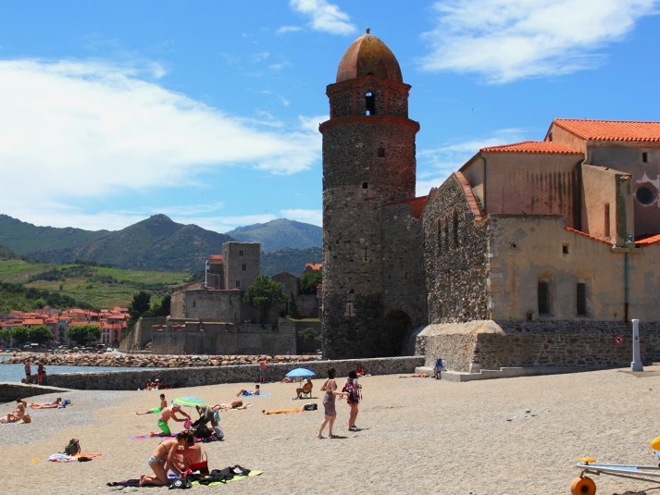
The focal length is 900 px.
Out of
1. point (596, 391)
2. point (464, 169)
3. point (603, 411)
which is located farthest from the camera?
point (464, 169)

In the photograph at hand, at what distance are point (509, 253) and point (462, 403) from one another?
26.6 ft

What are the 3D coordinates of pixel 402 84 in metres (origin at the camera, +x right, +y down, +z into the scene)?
(3.11, -7.03, 39.01)

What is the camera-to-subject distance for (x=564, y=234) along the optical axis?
88.0ft

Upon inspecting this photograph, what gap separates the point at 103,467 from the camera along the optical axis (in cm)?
1478

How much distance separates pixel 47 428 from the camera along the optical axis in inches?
880

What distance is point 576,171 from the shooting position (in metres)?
30.9

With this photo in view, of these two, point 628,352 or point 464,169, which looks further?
point 464,169

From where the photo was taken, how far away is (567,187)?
30936mm

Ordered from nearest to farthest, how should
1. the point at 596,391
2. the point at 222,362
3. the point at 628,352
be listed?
the point at 596,391 < the point at 628,352 < the point at 222,362

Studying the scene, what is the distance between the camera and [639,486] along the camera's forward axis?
31.7 ft

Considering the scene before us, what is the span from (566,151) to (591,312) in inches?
262

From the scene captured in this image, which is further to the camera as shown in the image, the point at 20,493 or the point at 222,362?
the point at 222,362

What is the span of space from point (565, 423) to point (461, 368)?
509 inches

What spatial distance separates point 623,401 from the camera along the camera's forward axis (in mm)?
16465

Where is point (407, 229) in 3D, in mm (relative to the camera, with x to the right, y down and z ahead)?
(3171, -719, 36977)

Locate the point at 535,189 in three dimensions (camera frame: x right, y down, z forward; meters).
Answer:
(6.95, -1.98, 30.78)

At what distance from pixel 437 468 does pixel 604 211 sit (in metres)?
18.9

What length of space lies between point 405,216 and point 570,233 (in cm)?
1106

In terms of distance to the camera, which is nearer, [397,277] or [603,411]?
[603,411]

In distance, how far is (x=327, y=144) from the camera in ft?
128

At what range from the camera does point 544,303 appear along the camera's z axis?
88.9 feet

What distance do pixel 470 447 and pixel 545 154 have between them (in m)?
19.3
